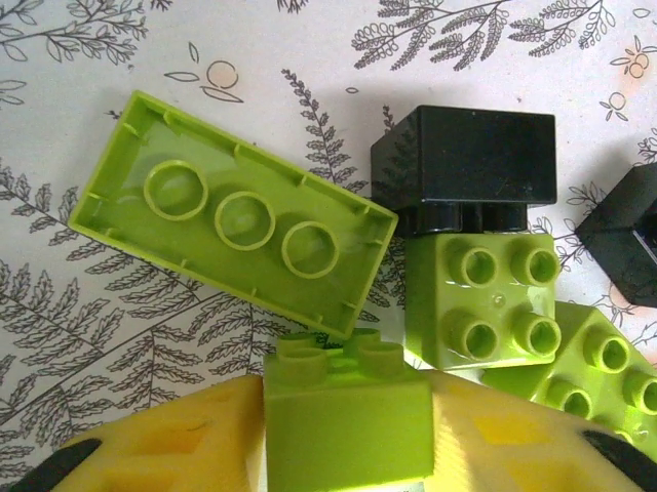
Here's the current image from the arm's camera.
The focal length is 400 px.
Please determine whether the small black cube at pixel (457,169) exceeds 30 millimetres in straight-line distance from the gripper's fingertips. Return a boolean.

true

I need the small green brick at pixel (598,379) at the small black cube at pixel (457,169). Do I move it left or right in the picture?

left

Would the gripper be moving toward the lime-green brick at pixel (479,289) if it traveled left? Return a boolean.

false

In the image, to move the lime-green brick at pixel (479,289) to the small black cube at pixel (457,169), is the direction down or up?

up

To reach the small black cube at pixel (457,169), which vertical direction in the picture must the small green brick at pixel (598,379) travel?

up

